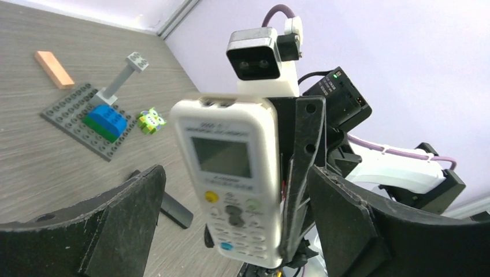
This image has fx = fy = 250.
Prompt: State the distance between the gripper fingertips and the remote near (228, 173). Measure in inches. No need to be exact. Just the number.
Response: 1

